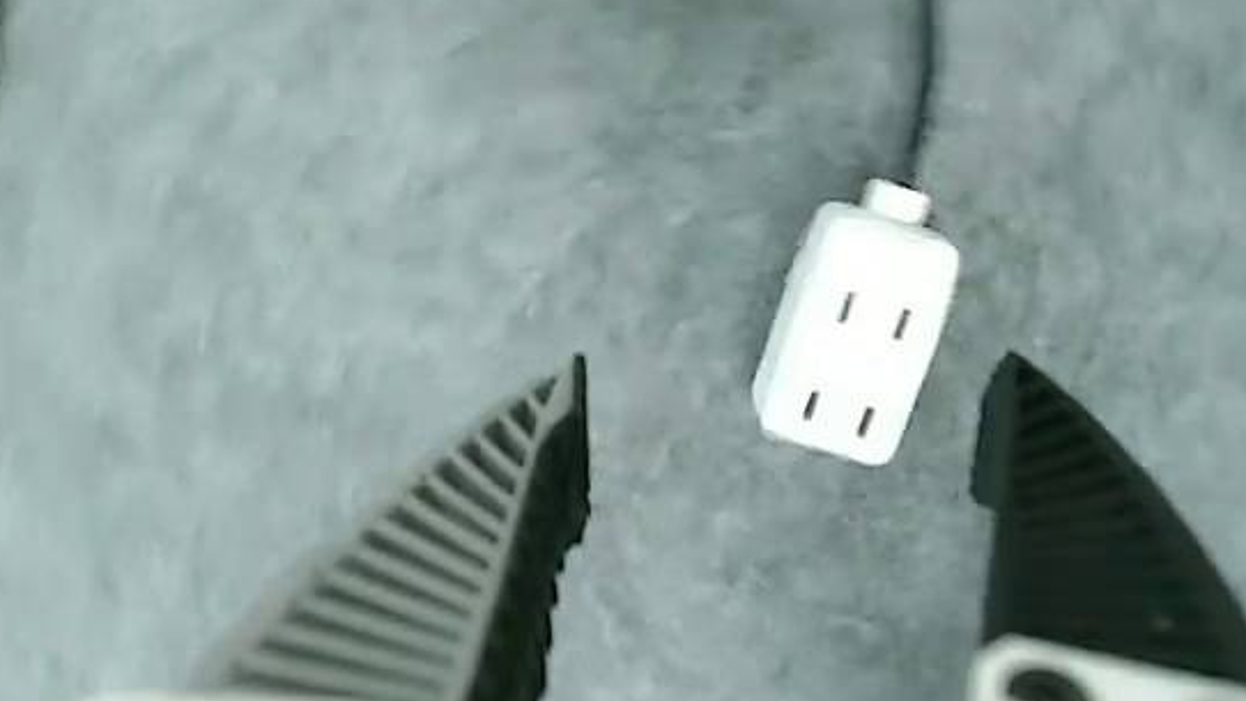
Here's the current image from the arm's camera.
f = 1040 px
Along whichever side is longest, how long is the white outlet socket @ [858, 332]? Roughly 5.3 cm.
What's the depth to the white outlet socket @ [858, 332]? Roughly 19.4 cm.
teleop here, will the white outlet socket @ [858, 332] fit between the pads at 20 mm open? No.
